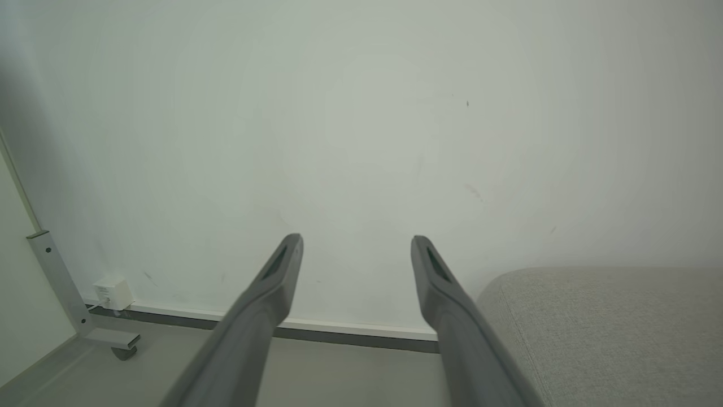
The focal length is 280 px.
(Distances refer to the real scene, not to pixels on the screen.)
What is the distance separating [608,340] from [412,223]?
0.374 metres

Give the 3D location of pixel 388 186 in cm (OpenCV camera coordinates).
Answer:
(5.8, -8.1, 58.4)

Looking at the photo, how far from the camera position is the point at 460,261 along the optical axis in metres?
0.620

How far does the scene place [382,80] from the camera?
1.669 feet

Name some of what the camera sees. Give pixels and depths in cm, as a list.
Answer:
- wall (356, 240): 64.8 cm

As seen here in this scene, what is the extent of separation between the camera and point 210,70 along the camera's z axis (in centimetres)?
56.3

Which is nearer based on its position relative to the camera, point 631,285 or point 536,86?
point 631,285

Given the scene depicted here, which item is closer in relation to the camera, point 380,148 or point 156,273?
point 380,148

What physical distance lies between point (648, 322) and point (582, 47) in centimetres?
42.0

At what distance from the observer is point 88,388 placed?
0.673m

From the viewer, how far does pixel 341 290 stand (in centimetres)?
71.6

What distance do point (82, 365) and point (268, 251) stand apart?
64.2cm

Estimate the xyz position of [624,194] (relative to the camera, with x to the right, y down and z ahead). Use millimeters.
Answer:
(491, -57, 499)

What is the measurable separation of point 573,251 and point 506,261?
0.129 m

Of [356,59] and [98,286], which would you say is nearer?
[356,59]

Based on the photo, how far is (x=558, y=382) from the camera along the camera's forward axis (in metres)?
0.278

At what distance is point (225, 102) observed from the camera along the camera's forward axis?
0.582m

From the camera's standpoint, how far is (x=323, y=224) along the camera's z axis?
648 mm
